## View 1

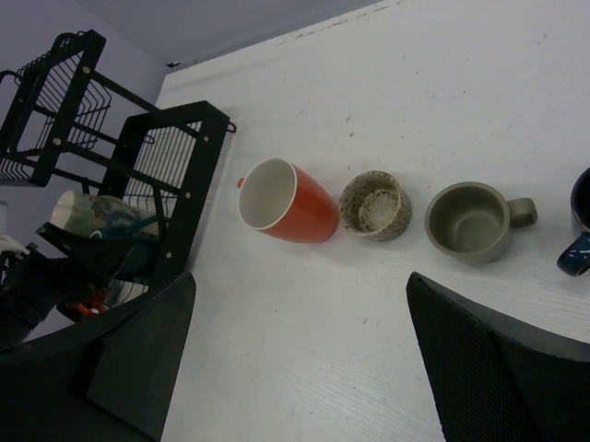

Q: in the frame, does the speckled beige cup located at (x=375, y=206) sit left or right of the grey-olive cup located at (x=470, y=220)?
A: Left.
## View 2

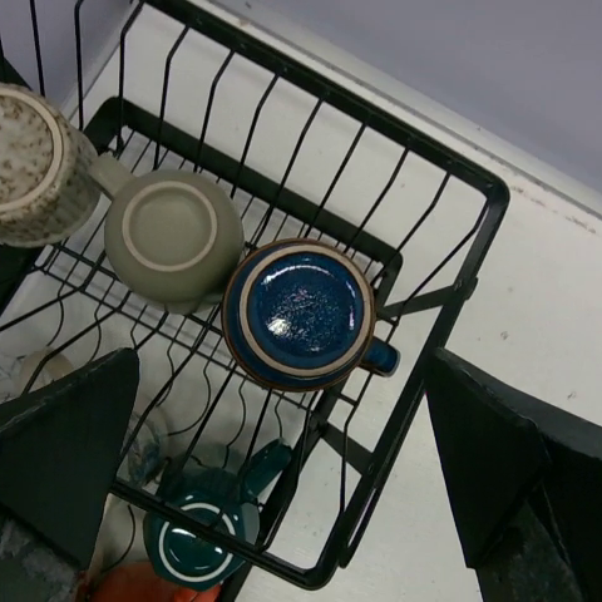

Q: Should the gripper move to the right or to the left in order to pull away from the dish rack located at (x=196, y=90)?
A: Right.
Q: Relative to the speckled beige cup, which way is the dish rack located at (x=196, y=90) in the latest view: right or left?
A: Right.
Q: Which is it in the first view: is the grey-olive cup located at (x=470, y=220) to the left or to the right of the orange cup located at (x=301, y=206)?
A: Right.
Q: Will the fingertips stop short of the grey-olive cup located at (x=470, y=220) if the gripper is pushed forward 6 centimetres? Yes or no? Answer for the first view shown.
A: Yes.
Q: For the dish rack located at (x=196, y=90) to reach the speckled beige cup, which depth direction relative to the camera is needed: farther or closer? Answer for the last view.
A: Closer.
